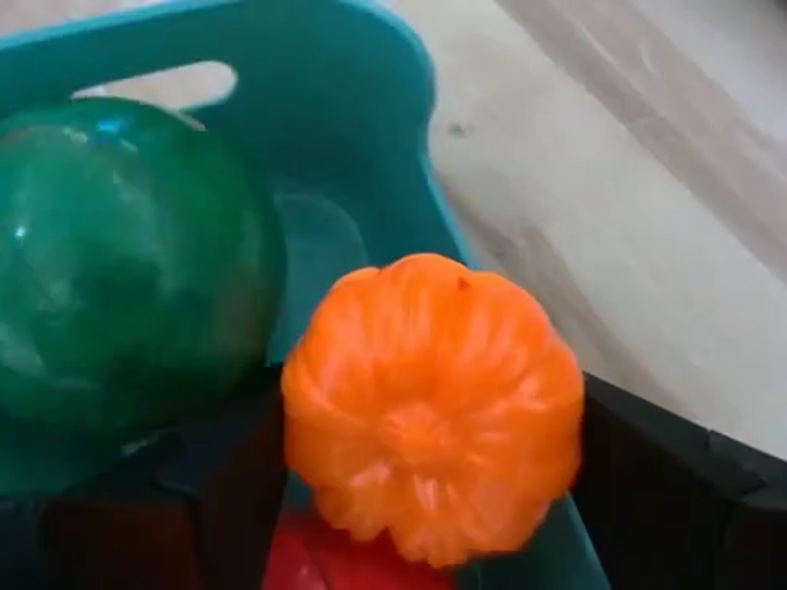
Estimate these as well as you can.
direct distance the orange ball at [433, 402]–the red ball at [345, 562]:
3.4 cm
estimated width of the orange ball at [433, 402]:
5.0 cm
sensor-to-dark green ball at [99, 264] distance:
8.3 cm
